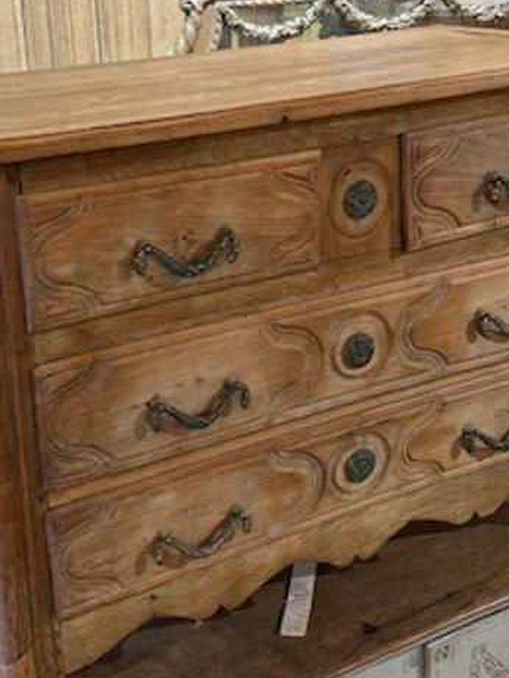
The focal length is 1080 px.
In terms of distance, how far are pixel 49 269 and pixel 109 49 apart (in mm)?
2071

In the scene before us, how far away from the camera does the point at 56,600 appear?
1.08 metres

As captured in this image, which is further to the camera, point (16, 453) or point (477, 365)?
point (477, 365)

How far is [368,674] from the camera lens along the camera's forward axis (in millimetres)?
1317

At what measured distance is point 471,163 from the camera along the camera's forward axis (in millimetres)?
1208

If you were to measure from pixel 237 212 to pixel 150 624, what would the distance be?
583 millimetres

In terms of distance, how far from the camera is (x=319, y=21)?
2.43m

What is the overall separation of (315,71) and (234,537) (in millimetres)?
533

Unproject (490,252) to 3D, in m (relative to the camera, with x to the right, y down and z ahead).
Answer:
(0.27, -0.10, 1.27)

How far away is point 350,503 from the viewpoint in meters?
1.25

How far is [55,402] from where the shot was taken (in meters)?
1.01

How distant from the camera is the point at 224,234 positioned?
1.06m

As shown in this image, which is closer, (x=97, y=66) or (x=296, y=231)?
(x=296, y=231)

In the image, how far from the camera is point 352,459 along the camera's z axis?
1236mm

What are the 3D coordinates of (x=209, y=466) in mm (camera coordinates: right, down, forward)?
(-48, 134, 1134)

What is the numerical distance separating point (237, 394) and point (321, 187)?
232mm

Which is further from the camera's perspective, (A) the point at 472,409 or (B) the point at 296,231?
(A) the point at 472,409

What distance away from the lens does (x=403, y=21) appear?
2447mm

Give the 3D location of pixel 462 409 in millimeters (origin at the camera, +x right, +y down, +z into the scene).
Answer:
(249, 84, 1311)

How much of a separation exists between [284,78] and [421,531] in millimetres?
684

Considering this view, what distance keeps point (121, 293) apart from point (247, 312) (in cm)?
15
